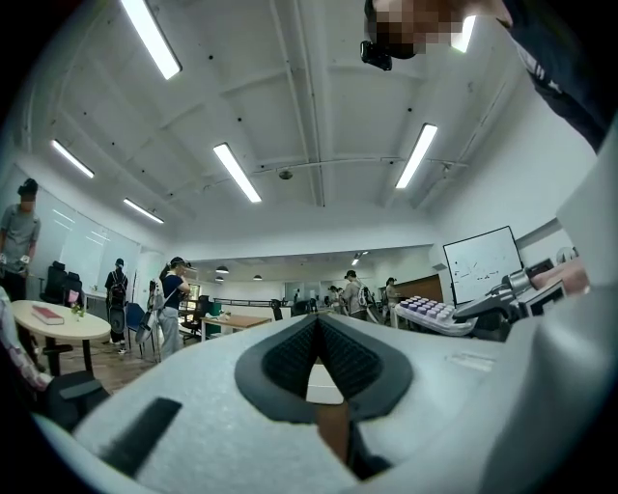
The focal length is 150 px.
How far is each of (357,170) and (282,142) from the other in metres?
1.584

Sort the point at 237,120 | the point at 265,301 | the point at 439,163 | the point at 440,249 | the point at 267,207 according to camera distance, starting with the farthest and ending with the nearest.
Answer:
the point at 265,301 → the point at 267,207 → the point at 440,249 → the point at 439,163 → the point at 237,120

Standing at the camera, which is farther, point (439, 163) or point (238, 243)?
point (238, 243)

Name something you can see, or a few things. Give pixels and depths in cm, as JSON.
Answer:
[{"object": "calculator", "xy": [425, 314], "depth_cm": 21.7}]

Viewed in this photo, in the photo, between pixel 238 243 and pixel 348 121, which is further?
pixel 238 243

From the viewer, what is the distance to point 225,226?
3.944 meters

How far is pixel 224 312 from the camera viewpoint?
97.21 inches

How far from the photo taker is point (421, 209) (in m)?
3.356

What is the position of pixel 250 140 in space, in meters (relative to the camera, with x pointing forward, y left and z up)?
(2.171, 1.118, 1.878)

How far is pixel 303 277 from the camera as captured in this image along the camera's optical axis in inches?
224.67

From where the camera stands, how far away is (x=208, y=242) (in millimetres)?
3845

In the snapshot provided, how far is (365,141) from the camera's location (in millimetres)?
2146

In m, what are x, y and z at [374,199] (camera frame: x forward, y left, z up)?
(3.627, -1.633, 1.216)

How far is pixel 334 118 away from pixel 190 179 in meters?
3.586

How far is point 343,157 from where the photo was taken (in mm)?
2501

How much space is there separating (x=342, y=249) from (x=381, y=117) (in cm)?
266.4

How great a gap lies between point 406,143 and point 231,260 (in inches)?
190.13

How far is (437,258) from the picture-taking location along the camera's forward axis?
9.534 ft
